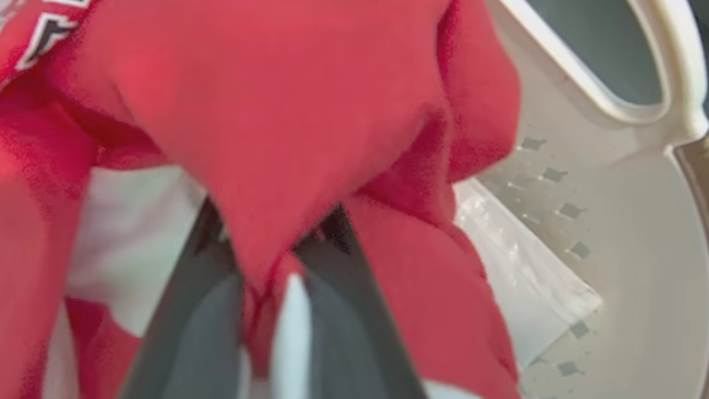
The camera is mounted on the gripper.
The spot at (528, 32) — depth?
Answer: 18.9 cm.
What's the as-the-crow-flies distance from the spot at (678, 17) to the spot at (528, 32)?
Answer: 4.6 cm.
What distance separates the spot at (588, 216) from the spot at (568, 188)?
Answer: 1.1 cm.
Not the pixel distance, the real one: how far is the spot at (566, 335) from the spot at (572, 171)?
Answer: 5.3 cm.
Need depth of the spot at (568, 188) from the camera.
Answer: 20.8 cm.
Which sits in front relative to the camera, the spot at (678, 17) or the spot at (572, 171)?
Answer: The spot at (678, 17).
